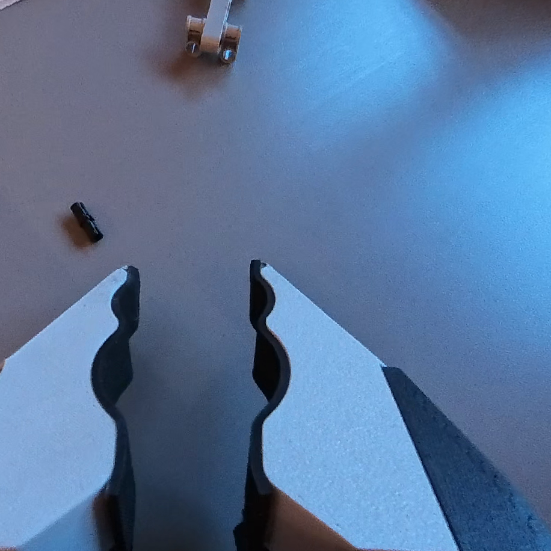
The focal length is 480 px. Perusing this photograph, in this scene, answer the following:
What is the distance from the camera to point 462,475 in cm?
7.6

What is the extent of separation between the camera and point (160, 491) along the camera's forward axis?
137 millimetres

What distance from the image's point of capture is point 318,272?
0.607ft

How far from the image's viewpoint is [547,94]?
254mm

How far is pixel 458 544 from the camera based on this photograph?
6.6 centimetres

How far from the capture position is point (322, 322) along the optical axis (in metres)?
0.110

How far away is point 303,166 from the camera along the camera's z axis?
0.678 feet

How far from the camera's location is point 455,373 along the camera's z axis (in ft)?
0.582

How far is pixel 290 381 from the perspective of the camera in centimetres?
9.1
